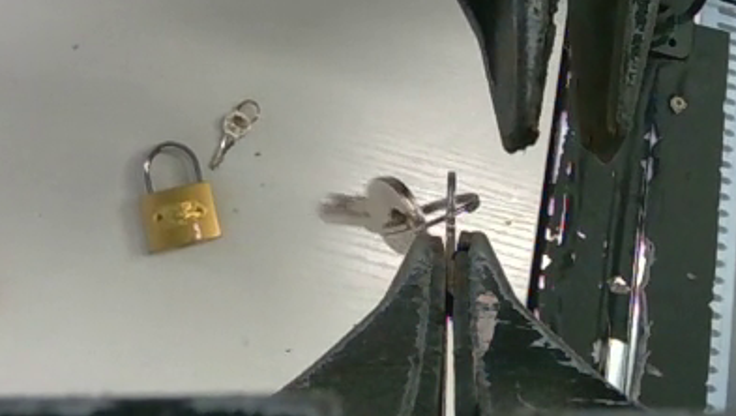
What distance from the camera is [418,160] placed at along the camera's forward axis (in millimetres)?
477

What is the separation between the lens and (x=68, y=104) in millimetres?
456

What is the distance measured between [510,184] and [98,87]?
240 mm

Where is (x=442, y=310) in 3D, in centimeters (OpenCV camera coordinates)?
(1.0, 1.3, 10.8)

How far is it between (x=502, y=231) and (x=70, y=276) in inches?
9.28

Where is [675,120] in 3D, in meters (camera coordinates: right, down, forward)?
(0.199, -0.056, 0.502)

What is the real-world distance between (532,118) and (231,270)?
32.9 cm

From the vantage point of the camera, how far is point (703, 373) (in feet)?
1.555

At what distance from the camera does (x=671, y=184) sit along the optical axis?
493 mm

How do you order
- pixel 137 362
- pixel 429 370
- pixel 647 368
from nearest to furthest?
pixel 429 370, pixel 137 362, pixel 647 368

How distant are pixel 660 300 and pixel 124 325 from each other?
30.3cm

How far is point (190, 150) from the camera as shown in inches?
17.97

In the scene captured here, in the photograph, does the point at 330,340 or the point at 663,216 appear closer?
the point at 330,340

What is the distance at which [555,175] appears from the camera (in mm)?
487

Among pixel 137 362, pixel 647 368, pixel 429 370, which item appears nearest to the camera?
pixel 429 370

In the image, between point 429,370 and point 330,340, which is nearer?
point 429,370

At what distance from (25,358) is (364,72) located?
0.767 ft

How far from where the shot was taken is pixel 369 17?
19.25 inches

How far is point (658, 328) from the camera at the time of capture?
0.475 metres

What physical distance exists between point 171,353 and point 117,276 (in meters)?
0.049

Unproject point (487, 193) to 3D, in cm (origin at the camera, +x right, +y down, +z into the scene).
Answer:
(7.2, -0.9, 48.0)

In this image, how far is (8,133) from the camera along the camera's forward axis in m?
0.449
